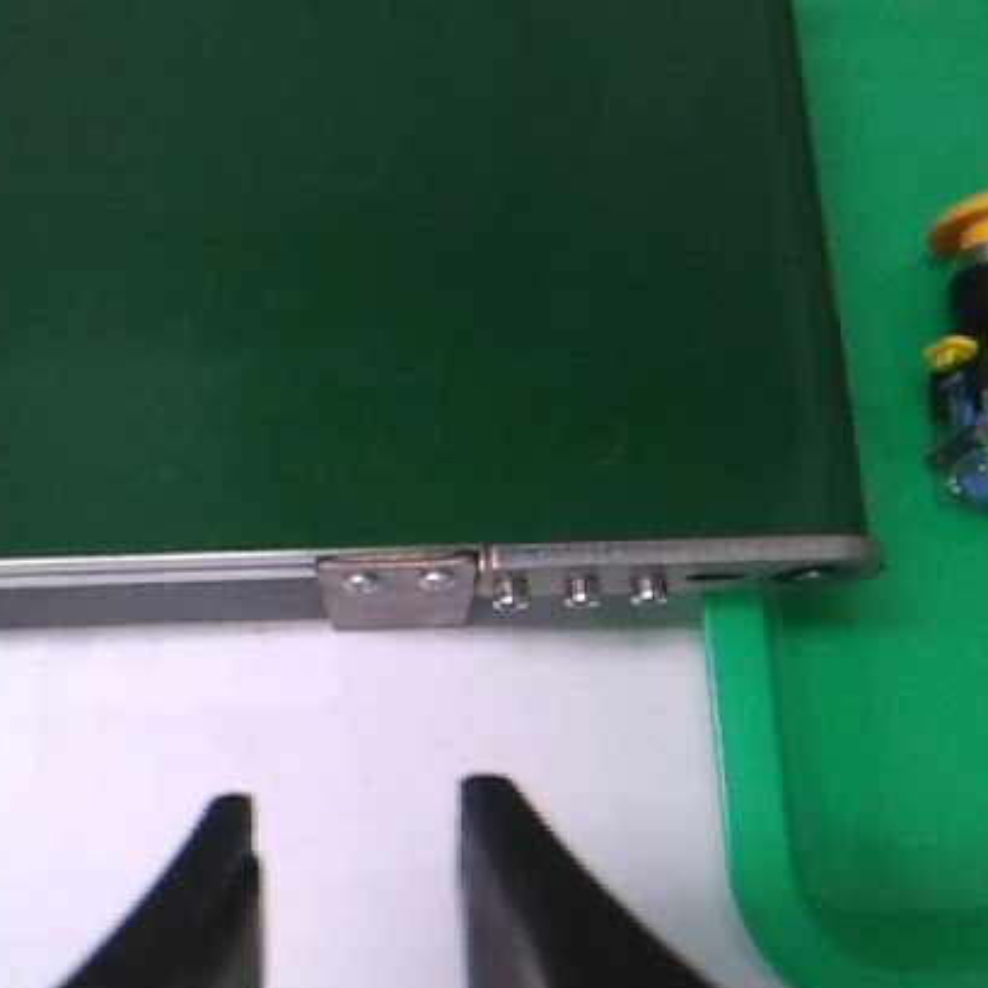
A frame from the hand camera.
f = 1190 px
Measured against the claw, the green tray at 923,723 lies right.
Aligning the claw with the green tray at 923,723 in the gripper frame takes 13.7 cm to the right and 7.2 cm down.
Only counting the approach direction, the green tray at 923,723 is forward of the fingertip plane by 16.5 cm.
